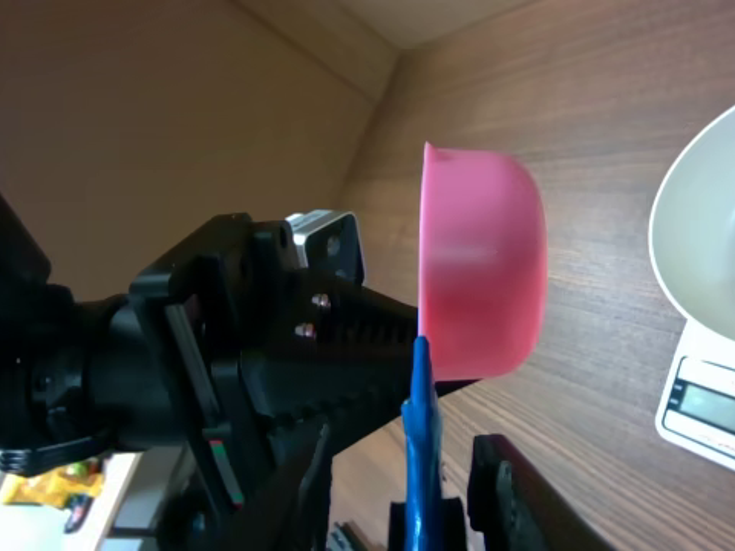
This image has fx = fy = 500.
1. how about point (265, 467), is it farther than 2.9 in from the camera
Yep
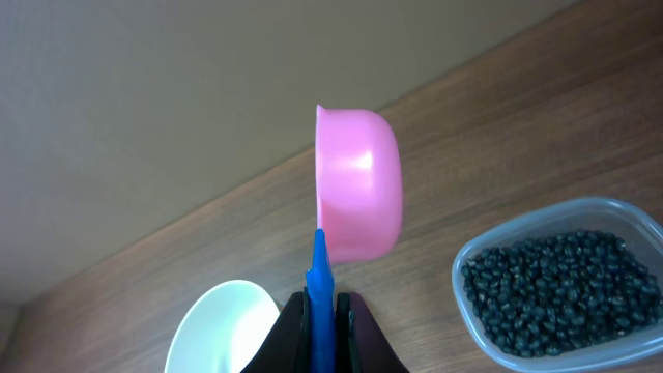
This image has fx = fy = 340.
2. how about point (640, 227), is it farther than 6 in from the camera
Yep
